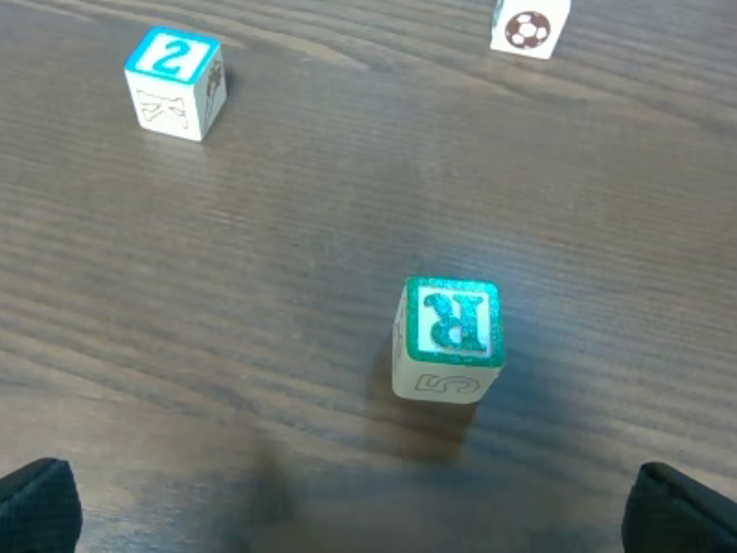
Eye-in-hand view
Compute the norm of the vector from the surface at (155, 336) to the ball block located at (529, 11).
approx. 224 mm

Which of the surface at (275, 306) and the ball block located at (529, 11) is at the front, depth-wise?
the surface at (275, 306)

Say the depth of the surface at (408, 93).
approx. 283 mm

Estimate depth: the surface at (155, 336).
approx. 206 mm

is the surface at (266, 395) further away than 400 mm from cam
nope

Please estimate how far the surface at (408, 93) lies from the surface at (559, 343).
approx. 137 mm

